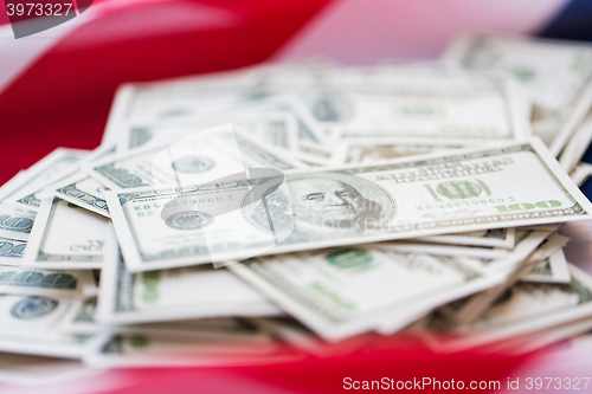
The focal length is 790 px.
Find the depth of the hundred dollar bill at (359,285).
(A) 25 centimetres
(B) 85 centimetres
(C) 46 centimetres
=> (A)
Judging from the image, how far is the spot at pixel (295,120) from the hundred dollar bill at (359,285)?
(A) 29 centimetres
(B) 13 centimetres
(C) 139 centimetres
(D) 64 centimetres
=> (B)
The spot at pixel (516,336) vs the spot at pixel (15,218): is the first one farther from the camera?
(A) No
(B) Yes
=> (A)
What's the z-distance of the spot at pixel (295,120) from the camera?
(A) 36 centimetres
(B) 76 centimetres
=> (A)
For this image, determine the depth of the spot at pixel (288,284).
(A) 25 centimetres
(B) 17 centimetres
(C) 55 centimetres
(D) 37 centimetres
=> (A)
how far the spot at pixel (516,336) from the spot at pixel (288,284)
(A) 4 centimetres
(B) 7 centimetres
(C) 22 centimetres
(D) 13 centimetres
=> (B)
